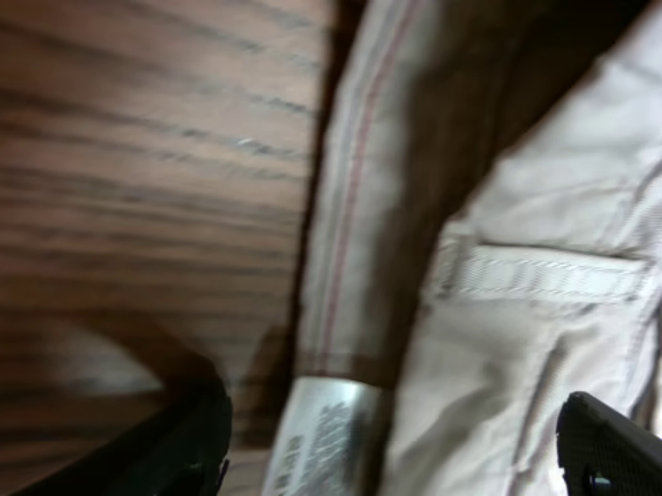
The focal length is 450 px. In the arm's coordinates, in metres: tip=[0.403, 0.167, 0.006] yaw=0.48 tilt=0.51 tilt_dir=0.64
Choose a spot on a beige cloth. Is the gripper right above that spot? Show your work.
Beige cloth: at (494, 75)
Where the gripper would land: (356, 361)
Error right in the image ≈ 0.038 m
Error up in the image ≈ 0.066 m
Image right, in the arm's axes = (cos(yaw), sin(yaw)) = (cos(0.48), sin(0.48)) = (0.887, 0.462)
Image up, in the arm's axes = (-sin(yaw), cos(yaw)) = (-0.462, 0.887)
Move = error right × image right + error up × image up = 0.038 × (0.887, 0.462) + 0.066 × (-0.462, 0.887) = (0.003, 0.076) m
Goal = tip + move = (0.403, 0.167) + (0.003, 0.076) = (0.406, 0.243) m
Distance to move = √(0.003² + 0.076²) = 0.076 m
Lined up (within 0.02 m)? 0.076 ≥ 0.02, so no
